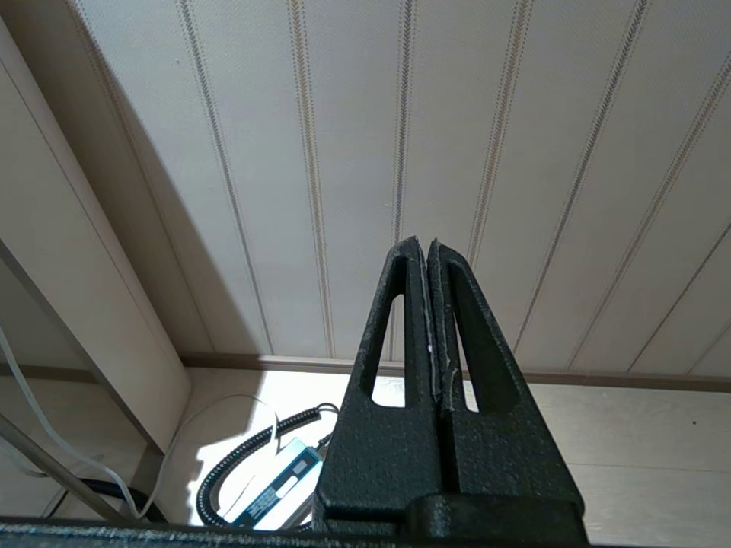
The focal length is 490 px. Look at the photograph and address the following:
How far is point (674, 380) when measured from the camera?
1.04 meters

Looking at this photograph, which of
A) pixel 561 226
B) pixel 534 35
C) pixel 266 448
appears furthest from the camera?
pixel 266 448

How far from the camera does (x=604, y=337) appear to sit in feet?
3.08

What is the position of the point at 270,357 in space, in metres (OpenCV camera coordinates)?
(-0.212, 0.186, 1.098)

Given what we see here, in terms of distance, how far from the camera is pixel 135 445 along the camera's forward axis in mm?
989

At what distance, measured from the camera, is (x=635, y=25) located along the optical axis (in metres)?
0.51

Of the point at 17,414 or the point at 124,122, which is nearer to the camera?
the point at 124,122

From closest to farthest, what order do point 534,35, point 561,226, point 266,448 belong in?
point 534,35
point 561,226
point 266,448

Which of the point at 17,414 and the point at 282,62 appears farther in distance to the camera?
the point at 17,414

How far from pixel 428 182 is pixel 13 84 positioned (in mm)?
504

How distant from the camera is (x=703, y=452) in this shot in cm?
97.7

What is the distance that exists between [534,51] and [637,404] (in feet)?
2.72

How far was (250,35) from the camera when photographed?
1.844 ft

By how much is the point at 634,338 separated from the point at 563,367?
0.523 ft

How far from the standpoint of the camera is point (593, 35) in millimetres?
519

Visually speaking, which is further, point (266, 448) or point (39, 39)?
point (266, 448)

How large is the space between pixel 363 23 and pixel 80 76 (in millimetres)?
369

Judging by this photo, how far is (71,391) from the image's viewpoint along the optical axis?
3.488 ft

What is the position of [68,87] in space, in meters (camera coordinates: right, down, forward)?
(-0.382, -0.241, 0.635)

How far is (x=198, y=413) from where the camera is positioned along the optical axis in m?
1.04

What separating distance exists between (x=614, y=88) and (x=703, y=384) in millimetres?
803

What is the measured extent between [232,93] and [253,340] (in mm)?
582

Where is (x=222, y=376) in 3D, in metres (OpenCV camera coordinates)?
(-0.319, 0.229, 1.101)
